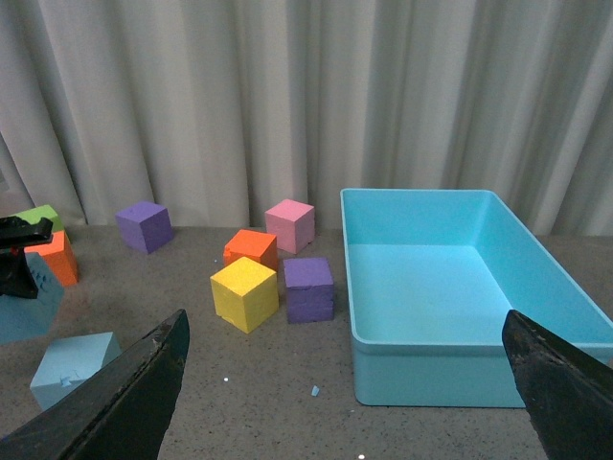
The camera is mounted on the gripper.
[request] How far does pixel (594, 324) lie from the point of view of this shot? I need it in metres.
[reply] 0.359 m
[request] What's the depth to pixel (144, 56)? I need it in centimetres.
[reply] 58.6 cm
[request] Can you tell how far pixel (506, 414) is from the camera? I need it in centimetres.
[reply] 37.1 cm
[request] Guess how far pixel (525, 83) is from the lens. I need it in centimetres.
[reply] 57.7 cm
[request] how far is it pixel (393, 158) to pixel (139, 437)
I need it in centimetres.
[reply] 66.6 cm
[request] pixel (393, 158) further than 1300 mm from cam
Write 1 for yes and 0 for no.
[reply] 0
